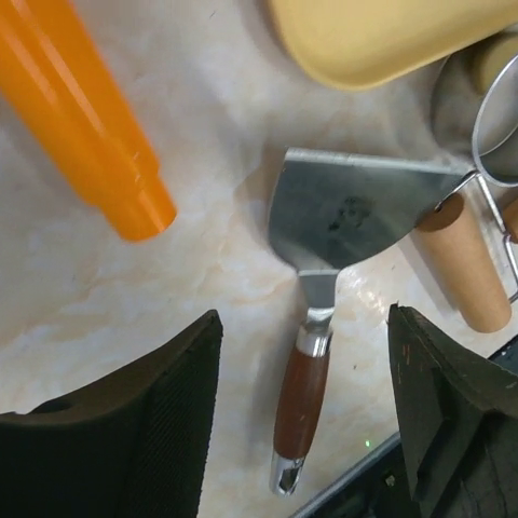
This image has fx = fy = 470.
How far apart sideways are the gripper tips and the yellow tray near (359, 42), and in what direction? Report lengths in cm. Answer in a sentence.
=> Taken left-right from the claw, the yellow tray near (359, 42) is located 1.9 cm to the right.
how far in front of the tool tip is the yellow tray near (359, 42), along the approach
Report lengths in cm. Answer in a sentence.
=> The forward distance from the fingertips along the gripper's axis to the yellow tray near (359, 42) is 10.9 cm.
